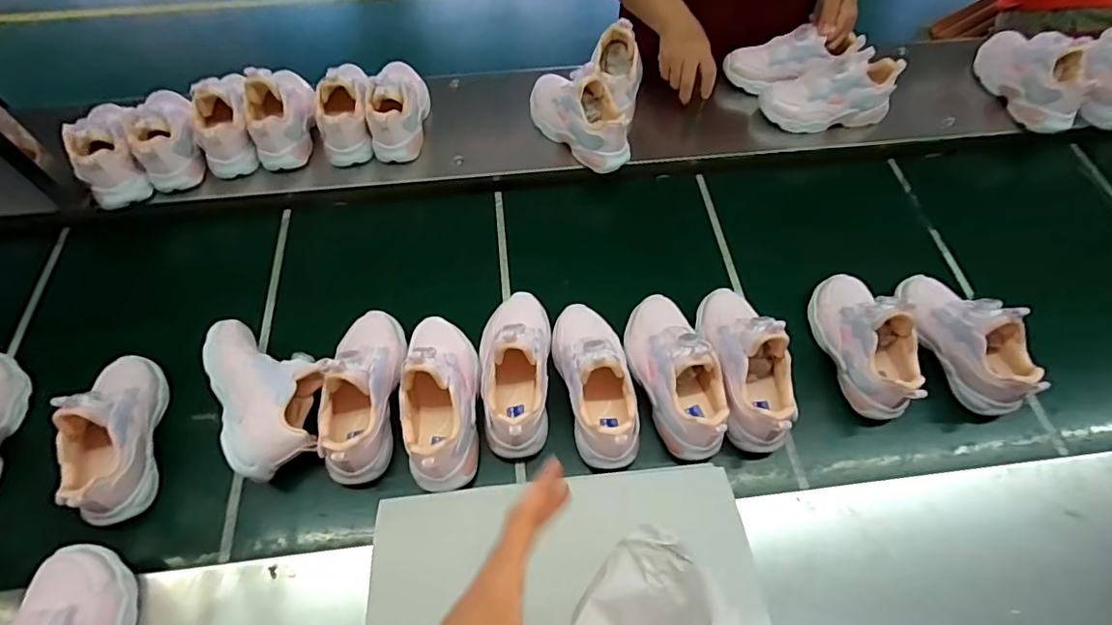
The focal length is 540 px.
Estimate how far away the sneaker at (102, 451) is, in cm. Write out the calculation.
Opposite edges: (113, 360), (113, 525)
True size across the line of sight ~ 17.6 cm
Size in the image = 525 - 360 = 165 px
Depth = focal length * true size / size in the image = 540 * 17.6 / 165 = 57.6 cm
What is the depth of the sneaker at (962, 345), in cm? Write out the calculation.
Opposite edges: (917, 274), (1006, 414)
True size across the line of sight ~ 20.0 cm
Size in the image = sqrt((1006 - 917)**2 + (414 - 274)**2) = 166 px
Depth = focal length * true size / size in the image = 540 * 20.0 / 166 = 65.1 cm
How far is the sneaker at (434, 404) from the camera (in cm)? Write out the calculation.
Opposite edges: (439, 316), (438, 492)
True size across the line of sight ~ 19.4 cm
Size in the image = sqrt((439 - 438)**2 + (492 - 316)**2) = 176 px
Depth = focal length * true size / size in the image = 540 * 19.4 / 176 = 59.5 cm
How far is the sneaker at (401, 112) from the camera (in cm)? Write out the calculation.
Opposite edges: (397, 61), (397, 163)
True size across the line of sight ~ 15.6 cm
Size in the image = 163 - 61 = 102 px
Depth = focal length * true size / size in the image = 540 * 15.6 / 102 = 82.6 cm
